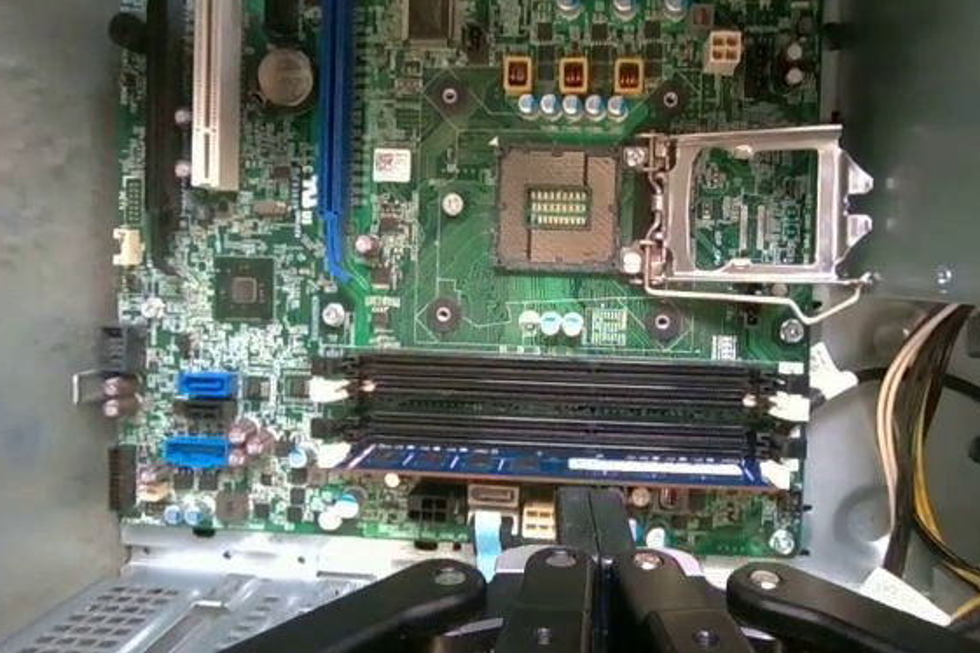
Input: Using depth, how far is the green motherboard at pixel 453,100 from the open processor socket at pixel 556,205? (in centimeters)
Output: Approximately 5.1 cm
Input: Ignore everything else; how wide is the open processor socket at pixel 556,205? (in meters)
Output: Approximately 0.040 m
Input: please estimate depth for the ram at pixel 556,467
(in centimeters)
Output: Approximately 21.9 cm
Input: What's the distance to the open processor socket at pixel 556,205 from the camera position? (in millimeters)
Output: Approximately 236 mm
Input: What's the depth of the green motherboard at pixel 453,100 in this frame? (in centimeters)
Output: Approximately 23.8 cm
